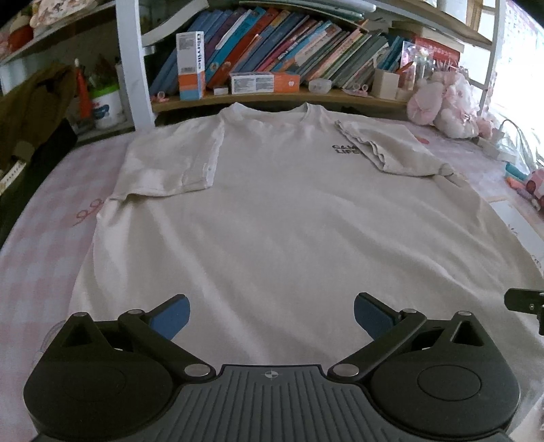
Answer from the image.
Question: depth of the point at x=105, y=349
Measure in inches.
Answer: Estimated at 2.4 in.

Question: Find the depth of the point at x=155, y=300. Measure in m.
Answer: The depth is 0.180 m.

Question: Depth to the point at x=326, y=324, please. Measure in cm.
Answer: It's 17.2 cm away.

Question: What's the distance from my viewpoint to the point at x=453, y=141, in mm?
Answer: It's about 475 mm away.

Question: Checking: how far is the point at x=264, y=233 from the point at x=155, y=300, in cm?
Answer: Best guess: 11.2 cm.

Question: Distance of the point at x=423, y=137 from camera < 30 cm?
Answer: no

